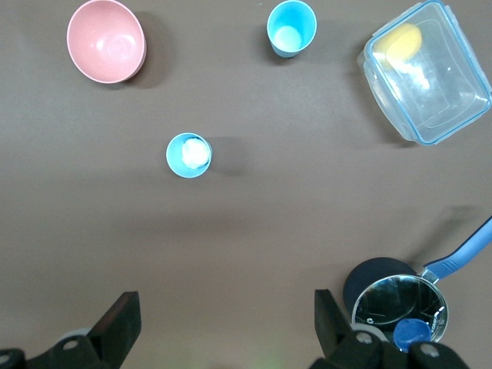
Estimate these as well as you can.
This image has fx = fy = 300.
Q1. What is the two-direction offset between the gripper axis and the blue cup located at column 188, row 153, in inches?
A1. In the gripper's own frame, pointing the fingers straight at the blue cup located at column 188, row 153 calls for a shift of 3.9 in left and 2.9 in up.

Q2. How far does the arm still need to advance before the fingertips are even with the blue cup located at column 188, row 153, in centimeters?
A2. 42.9 cm from the fingertips.

